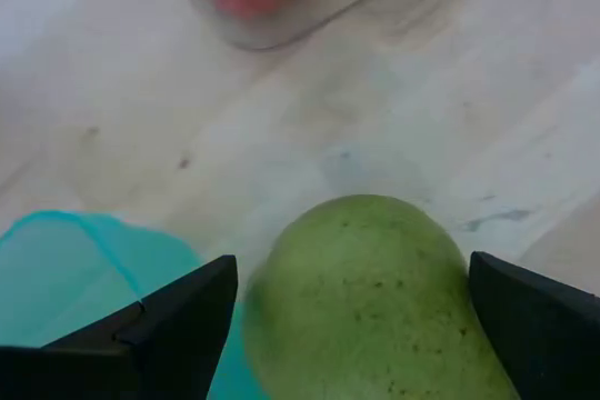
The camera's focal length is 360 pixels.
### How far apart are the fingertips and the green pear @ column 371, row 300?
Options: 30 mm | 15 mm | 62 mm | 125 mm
15 mm

